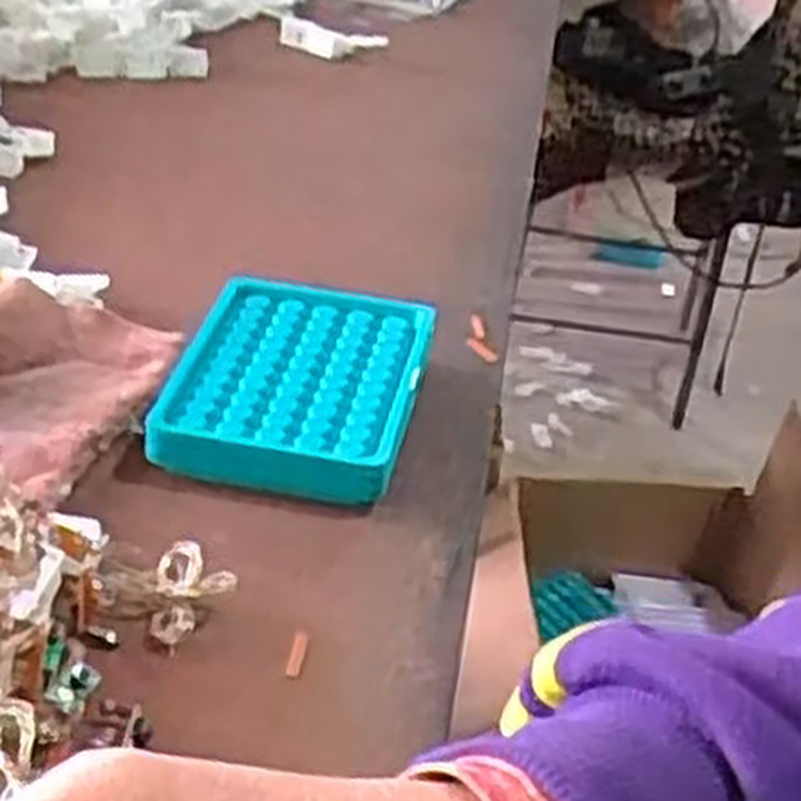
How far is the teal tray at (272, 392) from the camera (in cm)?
55.8
